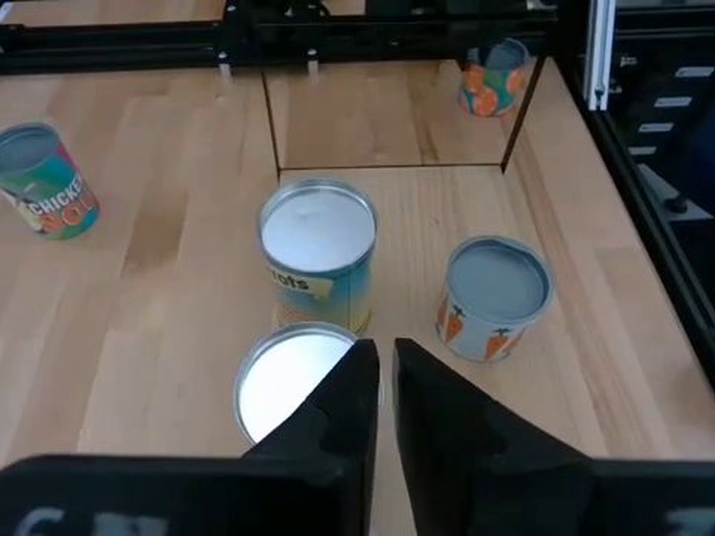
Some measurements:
(1) which is deeper pixel 630,29 or pixel 513,164
Solution: pixel 630,29
(2) Along the viewing direction, how far away is pixel 169,395?
Solution: 0.360 m
(3) Please tell me the depth of pixel 474,78 as seen from the camera.
Solution: 0.518 m
(4) Figure out the depth difference between pixel 547,206 and the closer pixel 618,337
Solution: 0.079 m
(5) What's the 3D distance pixel 618,337 to pixel 474,78?
Solution: 0.298 m
(6) How far does the camera sit from pixel 136,174?
Solution: 0.491 m
(7) How far from pixel 513,164 is pixel 630,29?
Solution: 0.289 m
